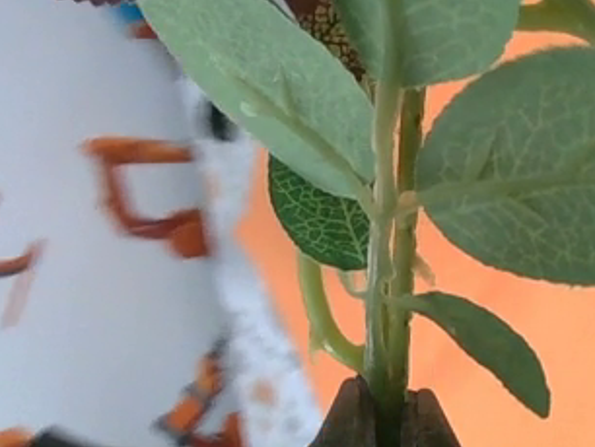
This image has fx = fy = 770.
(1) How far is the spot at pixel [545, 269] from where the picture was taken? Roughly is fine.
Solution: Depth: 0.11m.
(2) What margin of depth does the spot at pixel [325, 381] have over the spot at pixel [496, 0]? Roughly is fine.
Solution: It's 0.59m deeper.
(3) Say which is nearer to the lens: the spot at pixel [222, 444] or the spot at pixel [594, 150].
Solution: Should be the spot at pixel [594, 150].
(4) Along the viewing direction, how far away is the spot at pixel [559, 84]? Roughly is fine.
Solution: I'd estimate 0.10m.
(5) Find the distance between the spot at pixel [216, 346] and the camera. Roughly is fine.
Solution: The camera is 1.00m from the spot at pixel [216, 346].
